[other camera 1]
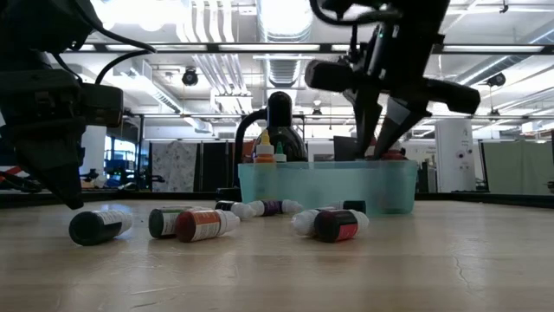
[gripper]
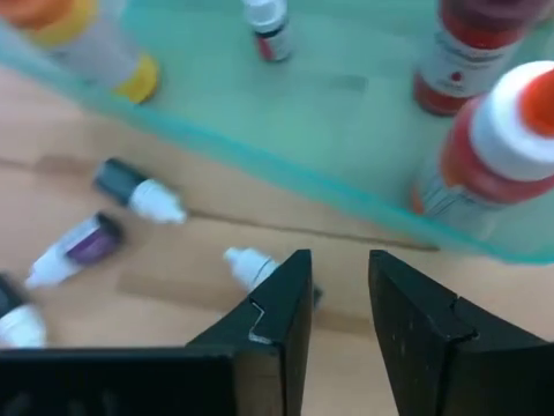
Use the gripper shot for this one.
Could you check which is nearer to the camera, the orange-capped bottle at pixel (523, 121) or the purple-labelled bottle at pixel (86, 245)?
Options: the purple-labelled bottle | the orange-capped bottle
the orange-capped bottle
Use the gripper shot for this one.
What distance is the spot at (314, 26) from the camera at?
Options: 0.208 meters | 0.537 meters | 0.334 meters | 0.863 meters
0.208 meters
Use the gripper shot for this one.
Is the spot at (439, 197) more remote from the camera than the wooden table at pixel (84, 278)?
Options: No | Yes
No
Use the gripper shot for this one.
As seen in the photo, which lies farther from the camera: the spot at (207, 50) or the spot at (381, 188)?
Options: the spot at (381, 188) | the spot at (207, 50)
the spot at (207, 50)
